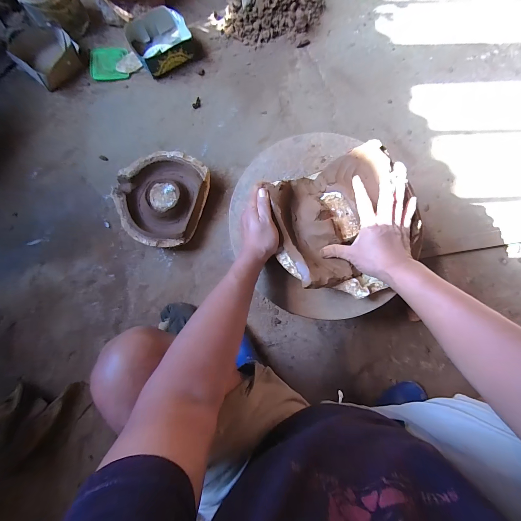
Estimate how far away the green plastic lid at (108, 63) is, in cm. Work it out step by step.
Edge pixels: (90, 74), (129, 75)
Physical size ≈ 14.4 cm
Size in the image = √((129 − 90)² + (75 − 74)²) = 39 px
Focal length ≈ 260 px
Depth = focal length × physical size / size in the image = 260 × 14.4 / 39 = 96.0 cm
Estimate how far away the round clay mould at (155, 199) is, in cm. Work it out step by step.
Edge pixels: (111, 194), (208, 194)
Physical size ≈ 30.7 cm
Size in the image = 208 − 111 = 97 px
Depth = focal length × physical size / size in the image = 260 × 30.7 / 97 = 82.3 cm
